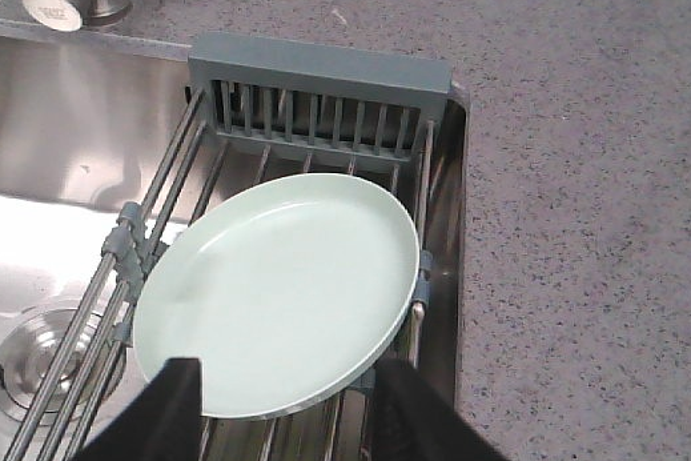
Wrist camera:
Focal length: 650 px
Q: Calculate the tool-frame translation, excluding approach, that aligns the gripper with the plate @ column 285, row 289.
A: left 0.1 inches, down 3.8 inches
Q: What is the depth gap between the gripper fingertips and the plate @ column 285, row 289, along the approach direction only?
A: 9.6 inches
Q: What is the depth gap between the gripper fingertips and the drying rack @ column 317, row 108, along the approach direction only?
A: 14.4 inches
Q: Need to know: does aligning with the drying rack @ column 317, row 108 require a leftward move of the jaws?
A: no
